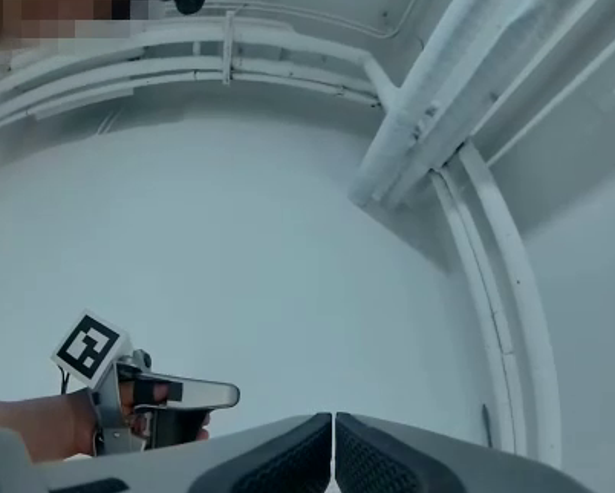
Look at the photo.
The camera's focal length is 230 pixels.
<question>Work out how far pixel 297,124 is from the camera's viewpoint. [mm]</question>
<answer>Pixel 297,124 lies at roughly 1558 mm from the camera.</answer>
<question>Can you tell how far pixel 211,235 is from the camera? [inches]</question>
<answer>The camera is separated from pixel 211,235 by 40.8 in.</answer>
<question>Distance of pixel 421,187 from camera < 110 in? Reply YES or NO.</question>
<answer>YES.</answer>
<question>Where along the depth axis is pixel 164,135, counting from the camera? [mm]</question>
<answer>In camera coordinates, pixel 164,135 has a depth of 1328 mm.</answer>
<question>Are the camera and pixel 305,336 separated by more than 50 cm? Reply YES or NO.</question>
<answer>YES.</answer>
